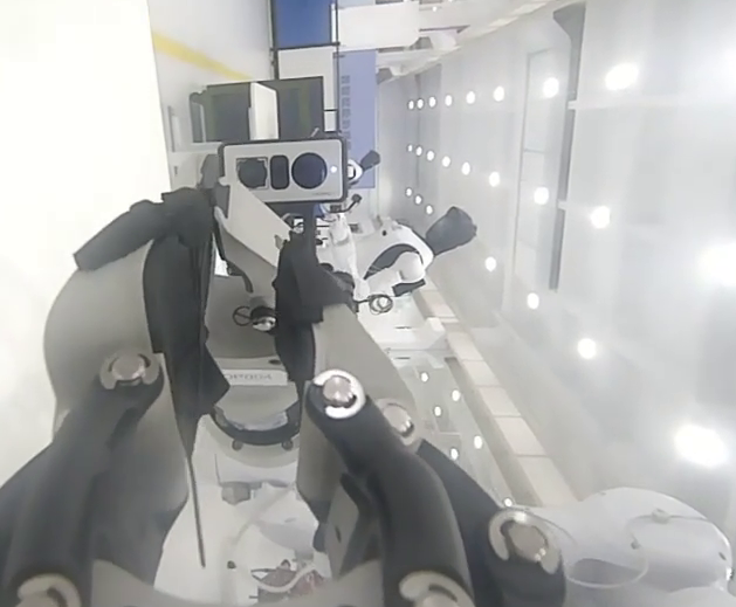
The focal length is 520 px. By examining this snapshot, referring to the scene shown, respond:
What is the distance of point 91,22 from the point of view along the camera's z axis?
45.4 centimetres

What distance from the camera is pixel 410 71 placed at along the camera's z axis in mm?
6682

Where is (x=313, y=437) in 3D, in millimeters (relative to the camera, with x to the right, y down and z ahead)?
(-10, 22, 89)

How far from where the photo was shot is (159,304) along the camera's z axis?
0.102 metres

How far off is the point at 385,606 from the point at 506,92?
7239 millimetres

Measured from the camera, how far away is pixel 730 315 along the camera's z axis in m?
4.723

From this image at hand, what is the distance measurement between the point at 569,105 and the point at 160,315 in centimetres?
664.9

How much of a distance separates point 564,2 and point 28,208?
6866mm

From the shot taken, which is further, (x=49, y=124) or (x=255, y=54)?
(x=255, y=54)

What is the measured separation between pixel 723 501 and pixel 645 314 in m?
1.537

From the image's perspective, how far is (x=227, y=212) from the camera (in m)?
0.137

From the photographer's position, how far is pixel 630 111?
17.727 feet

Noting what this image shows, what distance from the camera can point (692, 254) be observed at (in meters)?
4.969

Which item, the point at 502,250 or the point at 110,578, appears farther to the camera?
the point at 502,250

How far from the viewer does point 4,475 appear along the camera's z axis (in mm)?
328

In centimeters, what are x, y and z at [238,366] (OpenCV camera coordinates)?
(-5.1, 2.4, 19.4)

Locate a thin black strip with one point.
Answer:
(195, 491)

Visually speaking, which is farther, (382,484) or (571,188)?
(571,188)
